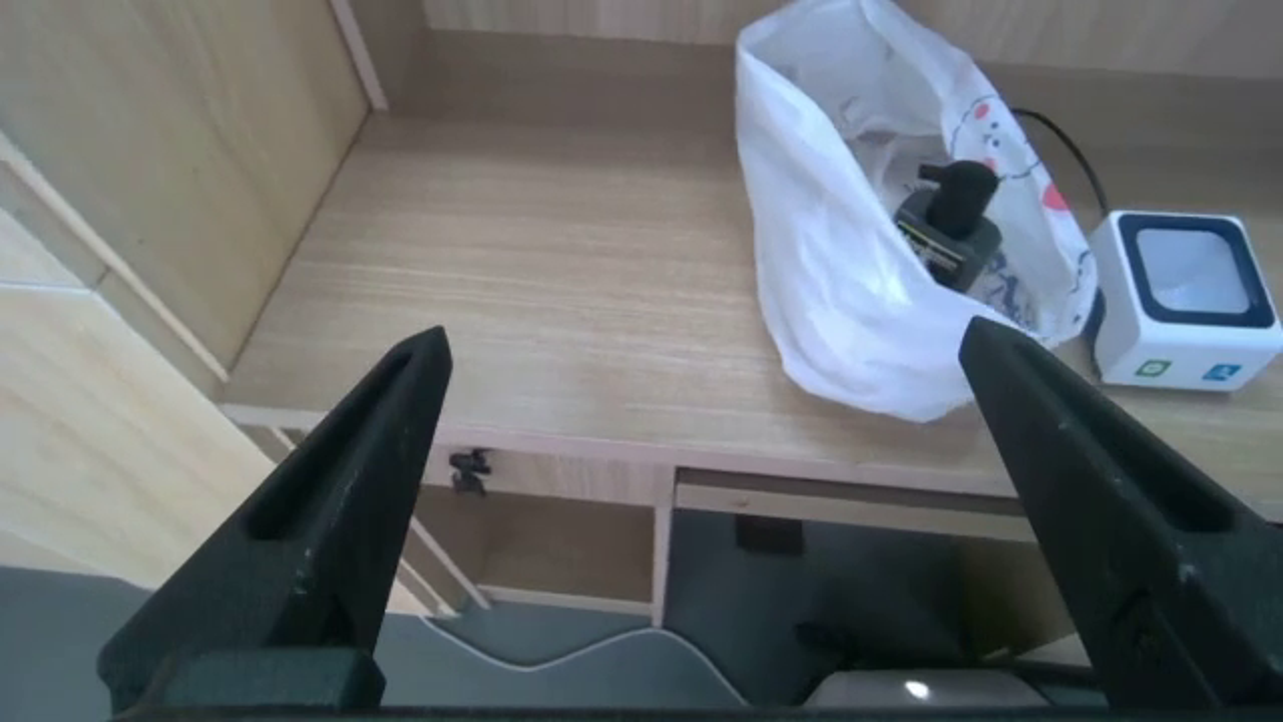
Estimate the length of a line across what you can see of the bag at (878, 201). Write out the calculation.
Real span ≈ 20.1 cm
Edge pixels: (757, 267), (1020, 126)
Apparent span = √((1020 − 757)² + (267 − 126)²) = 298 px
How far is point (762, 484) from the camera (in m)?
0.527
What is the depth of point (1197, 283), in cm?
43.9
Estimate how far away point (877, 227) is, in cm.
38.0
